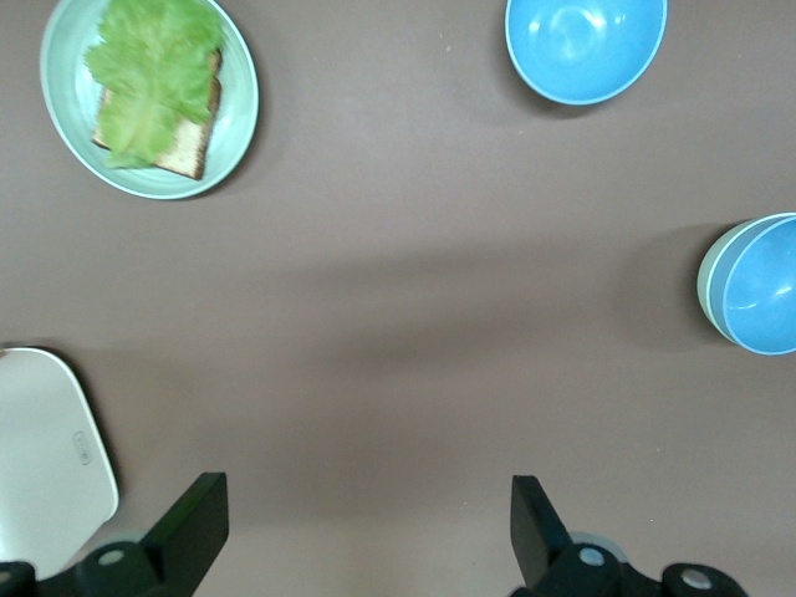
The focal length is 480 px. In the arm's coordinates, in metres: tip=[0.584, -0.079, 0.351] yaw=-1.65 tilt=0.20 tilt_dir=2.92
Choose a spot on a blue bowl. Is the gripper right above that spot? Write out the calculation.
Blue bowl: pixel (578, 50)
Spot straight below the gripper: (400, 265)
Gap right in the image ≈ 0.170 m
Gap up in the image ≈ 0.201 m
Image right, in the arm's axes = (cos(yaw), sin(yaw)) = (cos(-1.65), sin(-1.65)) = (-0.079, -0.997)
Image up, in the arm's axes = (-sin(yaw), cos(yaw)) = (0.997, -0.079)
Move = gap right × image right + gap up × image up = 0.170 × (-0.079, -0.997) + 0.201 × (0.997, -0.079) = (0.187, -0.185) m
Goal = tip + move = (0.584, -0.079) + (0.187, -0.185) = (0.771, -0.264) m
Distance to move = √(0.187² + (-0.185)²) = 0.263 m
Lined up (within 0.02 m)? 0.263 ≥ 0.02, so no
